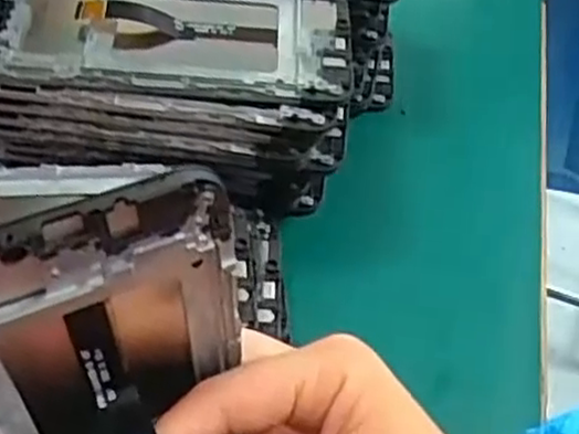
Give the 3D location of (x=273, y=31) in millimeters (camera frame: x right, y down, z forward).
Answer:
(-7, -82, 345)

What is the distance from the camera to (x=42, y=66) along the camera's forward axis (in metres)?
0.314

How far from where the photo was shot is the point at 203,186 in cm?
17.5

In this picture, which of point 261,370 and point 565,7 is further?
point 565,7

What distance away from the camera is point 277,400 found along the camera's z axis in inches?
8.63

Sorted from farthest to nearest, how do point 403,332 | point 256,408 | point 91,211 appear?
point 403,332 > point 256,408 > point 91,211

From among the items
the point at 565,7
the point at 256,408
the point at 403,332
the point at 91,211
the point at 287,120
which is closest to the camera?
the point at 91,211

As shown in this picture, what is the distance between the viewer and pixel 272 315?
32.2cm

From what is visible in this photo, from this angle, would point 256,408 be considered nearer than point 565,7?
Yes

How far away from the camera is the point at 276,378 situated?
0.731ft

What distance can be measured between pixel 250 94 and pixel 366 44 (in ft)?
0.348

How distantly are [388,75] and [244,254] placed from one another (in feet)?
0.554

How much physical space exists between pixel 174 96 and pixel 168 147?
0.077ft

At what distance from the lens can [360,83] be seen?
0.415m

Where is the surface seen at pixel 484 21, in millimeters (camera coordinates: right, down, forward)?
(132, -133, 531)

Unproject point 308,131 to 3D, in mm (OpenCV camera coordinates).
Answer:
(8, -35, 322)

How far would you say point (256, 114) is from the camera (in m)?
0.321

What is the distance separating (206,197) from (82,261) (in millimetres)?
31

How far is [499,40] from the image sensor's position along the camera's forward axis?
536 millimetres

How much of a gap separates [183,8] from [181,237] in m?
0.194

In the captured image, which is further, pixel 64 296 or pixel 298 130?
pixel 298 130

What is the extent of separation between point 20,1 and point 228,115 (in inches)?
4.21

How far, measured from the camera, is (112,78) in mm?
316
